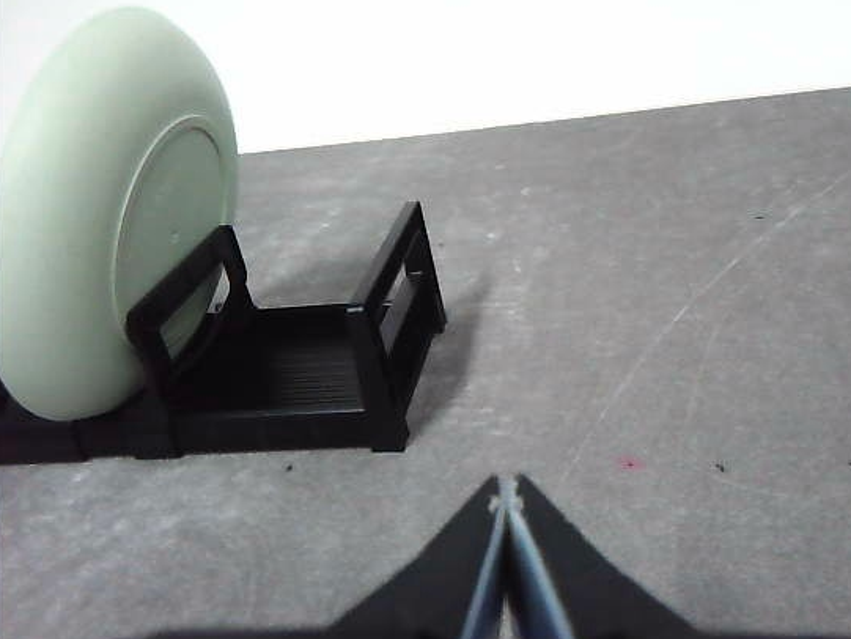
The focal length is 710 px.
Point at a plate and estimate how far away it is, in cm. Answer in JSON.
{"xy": [115, 170], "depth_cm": 28.5}
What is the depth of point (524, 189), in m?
0.598
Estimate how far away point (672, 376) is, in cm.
35.6
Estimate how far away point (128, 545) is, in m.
0.310
